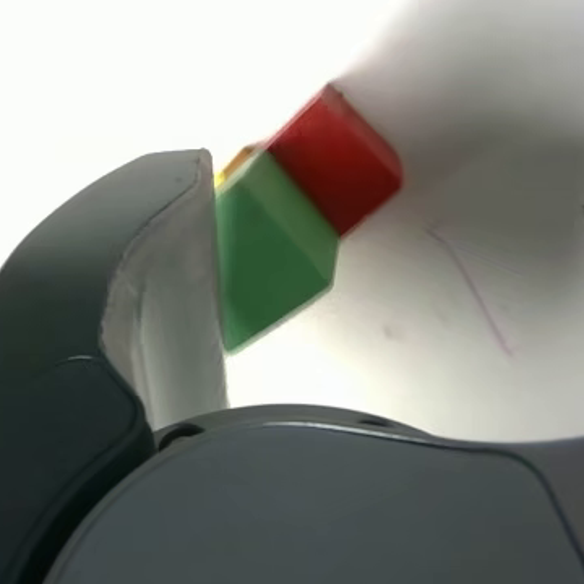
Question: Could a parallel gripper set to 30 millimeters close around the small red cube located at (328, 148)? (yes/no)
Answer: no

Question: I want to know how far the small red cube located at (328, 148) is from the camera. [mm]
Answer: 217

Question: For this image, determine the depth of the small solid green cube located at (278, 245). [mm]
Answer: 197

